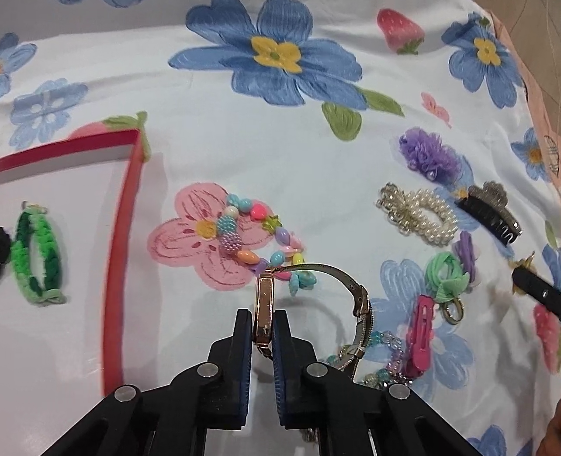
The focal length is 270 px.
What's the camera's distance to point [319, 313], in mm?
155 millimeters
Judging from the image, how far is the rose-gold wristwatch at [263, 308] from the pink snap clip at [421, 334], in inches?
4.6 inches
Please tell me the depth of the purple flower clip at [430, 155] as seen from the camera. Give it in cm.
26.5 centimeters
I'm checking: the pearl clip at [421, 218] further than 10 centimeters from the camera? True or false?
True
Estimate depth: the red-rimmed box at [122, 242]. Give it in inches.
5.5 inches
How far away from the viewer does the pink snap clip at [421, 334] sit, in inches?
6.1 inches
